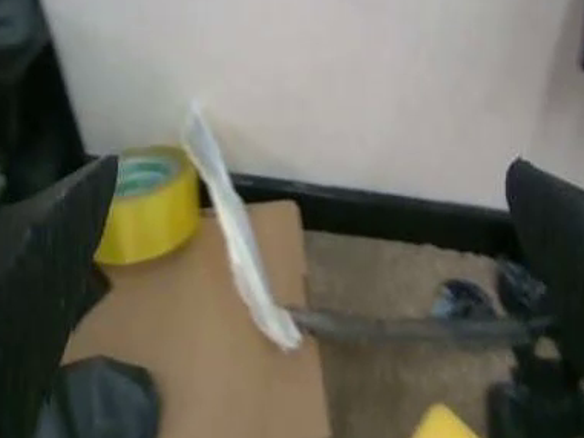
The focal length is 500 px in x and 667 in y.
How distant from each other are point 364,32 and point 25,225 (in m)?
0.36

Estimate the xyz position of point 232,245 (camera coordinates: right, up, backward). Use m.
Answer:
(-0.050, -0.017, -0.421)

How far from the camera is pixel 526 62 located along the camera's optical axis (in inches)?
15.97

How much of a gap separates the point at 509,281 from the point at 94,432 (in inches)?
16.04

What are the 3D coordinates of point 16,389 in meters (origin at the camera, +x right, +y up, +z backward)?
(-0.047, -0.022, -0.083)

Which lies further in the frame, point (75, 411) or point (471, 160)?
point (471, 160)

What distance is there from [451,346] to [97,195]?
0.43m

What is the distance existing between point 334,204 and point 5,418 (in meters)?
0.46

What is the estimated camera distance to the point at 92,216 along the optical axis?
11.3 cm

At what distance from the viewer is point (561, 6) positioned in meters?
0.37

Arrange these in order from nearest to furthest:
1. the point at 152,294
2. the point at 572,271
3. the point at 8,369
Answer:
the point at 8,369, the point at 572,271, the point at 152,294

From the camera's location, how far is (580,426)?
1.500ft

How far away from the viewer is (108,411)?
0.38 m

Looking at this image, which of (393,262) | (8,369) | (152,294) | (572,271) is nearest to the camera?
(8,369)

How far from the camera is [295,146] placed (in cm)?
49.7

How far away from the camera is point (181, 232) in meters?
0.45

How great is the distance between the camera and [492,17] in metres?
0.39

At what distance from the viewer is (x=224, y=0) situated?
410mm

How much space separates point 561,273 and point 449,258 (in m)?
0.44

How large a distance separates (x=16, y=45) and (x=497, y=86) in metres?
0.42

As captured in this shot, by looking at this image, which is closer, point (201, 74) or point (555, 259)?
point (555, 259)

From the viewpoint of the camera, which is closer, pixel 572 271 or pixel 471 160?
pixel 572 271

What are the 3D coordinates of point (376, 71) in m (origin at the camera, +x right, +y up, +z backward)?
(0.074, 0.097, -0.433)
